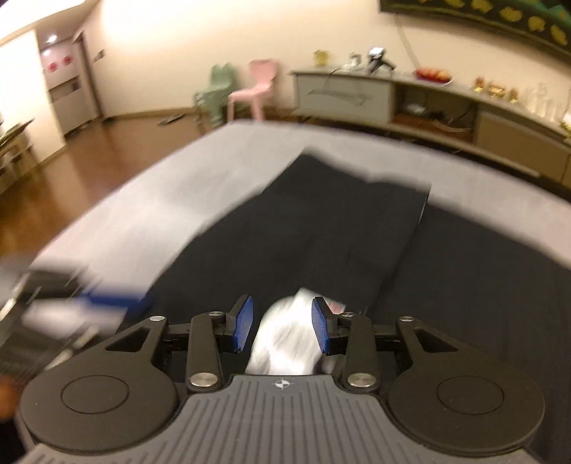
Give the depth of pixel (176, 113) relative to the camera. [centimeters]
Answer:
Approx. 263.4 centimeters.
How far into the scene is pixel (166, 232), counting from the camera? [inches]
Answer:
Approx. 11.7 inches.
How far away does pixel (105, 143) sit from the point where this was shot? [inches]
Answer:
Approx. 90.6 inches.
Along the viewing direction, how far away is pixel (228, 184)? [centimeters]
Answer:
Approx. 35.6 centimeters.
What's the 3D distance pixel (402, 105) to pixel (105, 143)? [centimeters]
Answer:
Approx. 281.7 centimeters.
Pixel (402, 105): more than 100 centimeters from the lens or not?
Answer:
Yes.
